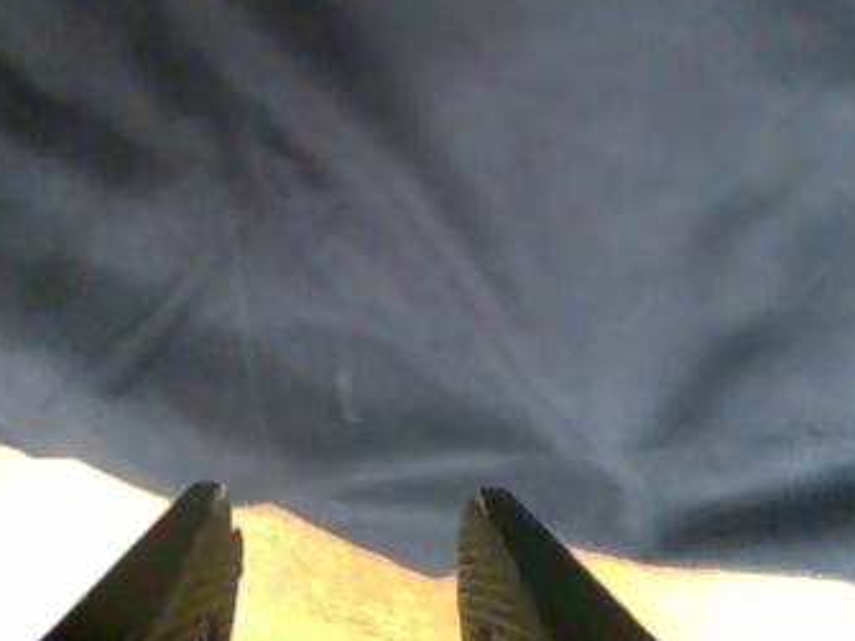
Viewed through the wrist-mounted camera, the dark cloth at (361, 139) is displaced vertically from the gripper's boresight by 0.3 cm up.
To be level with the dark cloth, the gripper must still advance 12.6 cm.
